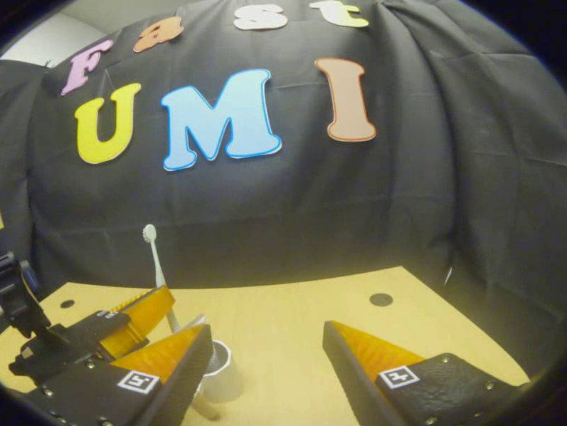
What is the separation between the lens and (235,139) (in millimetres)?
568

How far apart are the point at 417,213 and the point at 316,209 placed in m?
0.316

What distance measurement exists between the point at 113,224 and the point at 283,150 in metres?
0.572

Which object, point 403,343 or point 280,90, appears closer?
point 403,343

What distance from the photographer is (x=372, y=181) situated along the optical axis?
0.596 metres

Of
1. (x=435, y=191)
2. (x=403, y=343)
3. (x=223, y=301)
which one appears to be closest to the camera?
(x=403, y=343)

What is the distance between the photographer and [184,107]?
1.824ft

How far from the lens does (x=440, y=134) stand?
563 mm

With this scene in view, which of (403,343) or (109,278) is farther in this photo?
(109,278)

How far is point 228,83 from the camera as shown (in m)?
0.553

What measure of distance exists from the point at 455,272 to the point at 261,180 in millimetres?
710

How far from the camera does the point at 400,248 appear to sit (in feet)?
2.061

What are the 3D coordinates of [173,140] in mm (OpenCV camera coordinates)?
(-305, -238, 564)

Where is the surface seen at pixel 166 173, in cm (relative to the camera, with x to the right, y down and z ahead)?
(-32.7, -13.1, 57.3)

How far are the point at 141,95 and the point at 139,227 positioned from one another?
0.496 metres

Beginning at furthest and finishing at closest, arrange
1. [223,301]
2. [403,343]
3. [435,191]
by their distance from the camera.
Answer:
1. [435,191]
2. [223,301]
3. [403,343]

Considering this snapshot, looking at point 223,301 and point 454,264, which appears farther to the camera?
point 454,264

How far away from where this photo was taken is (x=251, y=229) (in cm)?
59.8

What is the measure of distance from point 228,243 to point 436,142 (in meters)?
0.726

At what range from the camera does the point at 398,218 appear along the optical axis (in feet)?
2.015

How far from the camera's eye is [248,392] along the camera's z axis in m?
0.219

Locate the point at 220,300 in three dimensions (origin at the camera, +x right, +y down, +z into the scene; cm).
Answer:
(-14.8, 23.3, 48.8)

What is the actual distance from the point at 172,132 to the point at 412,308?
0.781 m
